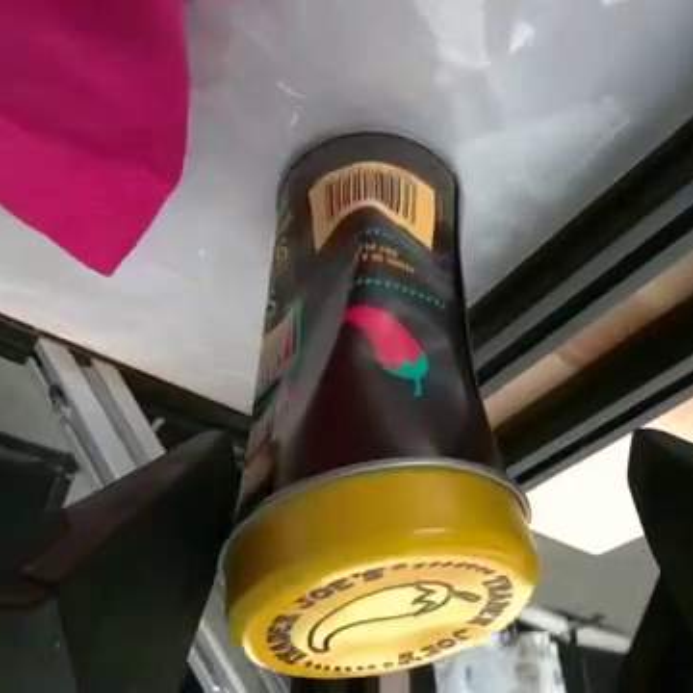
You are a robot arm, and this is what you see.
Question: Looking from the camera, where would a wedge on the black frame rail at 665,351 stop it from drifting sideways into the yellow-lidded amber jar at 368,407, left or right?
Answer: left

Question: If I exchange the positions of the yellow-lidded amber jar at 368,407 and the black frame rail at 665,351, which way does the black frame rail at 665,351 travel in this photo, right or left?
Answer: left

